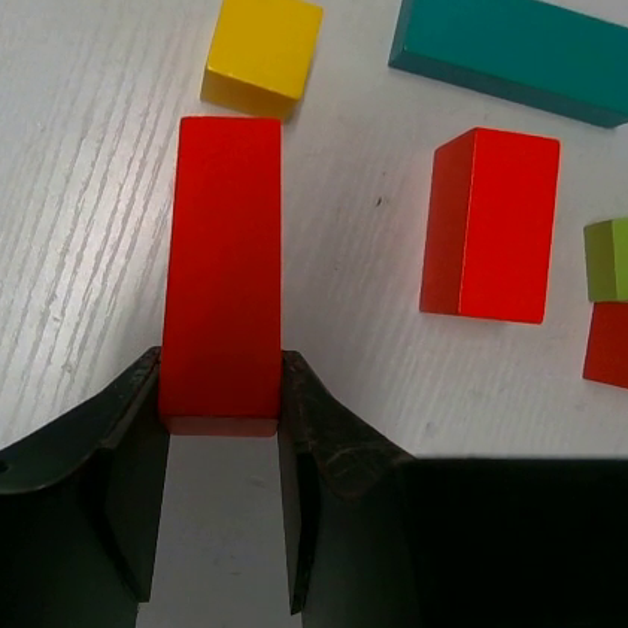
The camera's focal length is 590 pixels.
If you rotated this photo by 180 degrees, would the long red bar at [221, 321] be the lower of the two, compared with the teal bar at [473, 35]?
Answer:
no
Measuring each object's horizontal distance from the right edge of the image, which is closer, the teal bar at [473, 35] or the yellow cube at [264, 35]?
Answer:
the teal bar
If you number the objects in this photo along a horizontal line so that the teal bar at [473, 35] gets a smaller number than the long red bar at [221, 321], do you start counting from the right or left?
Answer:
right
